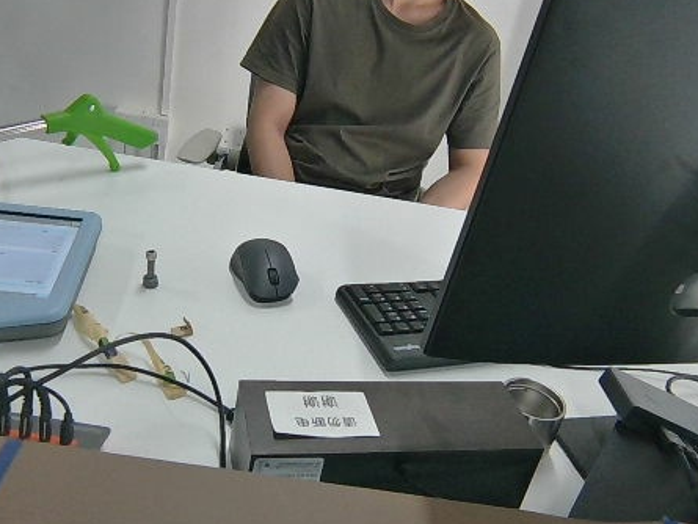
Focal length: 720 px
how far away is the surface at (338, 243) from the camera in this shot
94.1 cm

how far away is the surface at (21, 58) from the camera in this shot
219.0 cm

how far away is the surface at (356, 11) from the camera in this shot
138.0 cm

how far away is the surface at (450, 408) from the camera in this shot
58.4 cm

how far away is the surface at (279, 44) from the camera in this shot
138.4 cm

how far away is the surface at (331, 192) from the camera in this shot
107.8 cm

